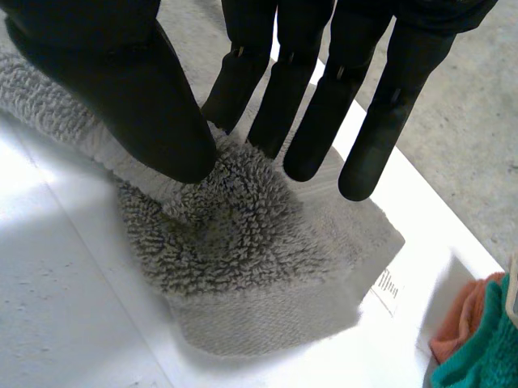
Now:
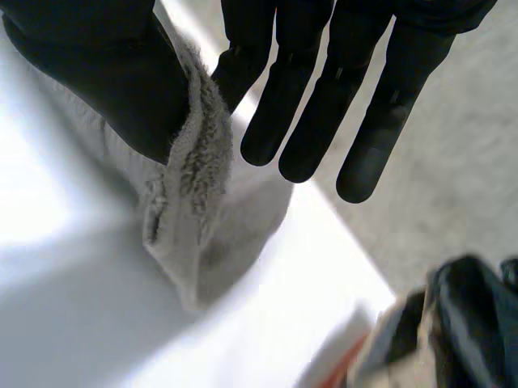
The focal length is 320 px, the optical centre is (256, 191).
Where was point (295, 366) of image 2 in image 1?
[414, 312]
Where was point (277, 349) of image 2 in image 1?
[395, 295]
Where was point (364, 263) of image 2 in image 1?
[446, 212]
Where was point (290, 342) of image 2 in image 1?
[404, 288]
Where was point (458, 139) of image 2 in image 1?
out of view
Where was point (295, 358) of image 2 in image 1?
[412, 304]
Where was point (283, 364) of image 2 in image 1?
[404, 309]
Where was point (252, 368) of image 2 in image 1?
[379, 313]
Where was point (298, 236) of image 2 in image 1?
[384, 186]
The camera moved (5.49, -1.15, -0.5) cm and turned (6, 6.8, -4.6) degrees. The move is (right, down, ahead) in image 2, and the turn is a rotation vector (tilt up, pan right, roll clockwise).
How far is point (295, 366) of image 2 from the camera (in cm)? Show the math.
In image 1: (414, 312)
Lens distortion: small
Without the rotation = (414, 312) rotated by (-6, -6.8, 4.6) degrees = (364, 356)
Disparity in x = 364 - 295 = 69 px
Pixels from centre = 364 - 256 = 108 px
Depth = (focal length * move right - pixels from centre * move ahead) / disparity = (320 * 5.49 - 108 * (-0.5)) / 69 = (1756.8 - (-54)) / 69 = 1810.8 / 69 = 26.2 cm
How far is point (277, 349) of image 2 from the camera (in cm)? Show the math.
In image 1: (395, 295)
Lens distortion: small
Without the rotation = (395, 295) rotated by (-6, -6.8, 4.6) degrees = (347, 338)
Disparity in x = 347 - 277 = 70 px
Pixels from centre = 347 - 256 = 91 px
Depth = (focal length * move right - pixels from centre * move ahead) / disparity = (320 * 5.49 - 91 * (-0.5)) / 70 = (1756.8 - (-45.5)) / 70 = 1802.3 / 70 = 25.7 cm
